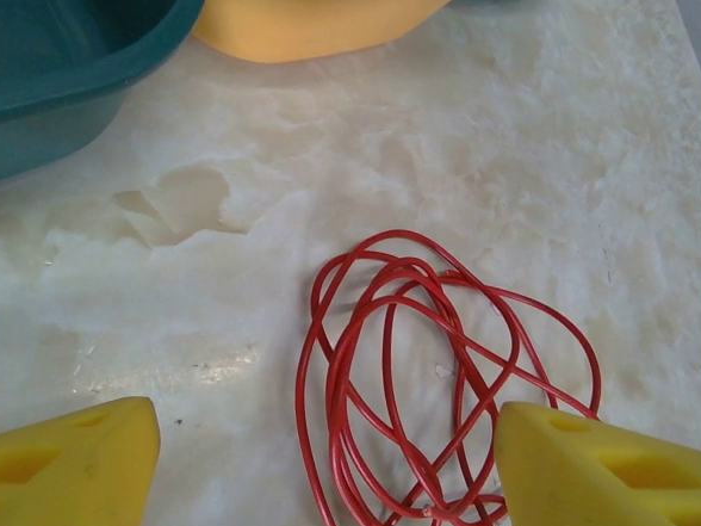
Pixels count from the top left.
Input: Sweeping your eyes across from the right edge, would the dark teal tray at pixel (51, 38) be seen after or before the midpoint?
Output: after
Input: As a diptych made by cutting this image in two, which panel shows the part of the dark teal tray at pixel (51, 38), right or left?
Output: left
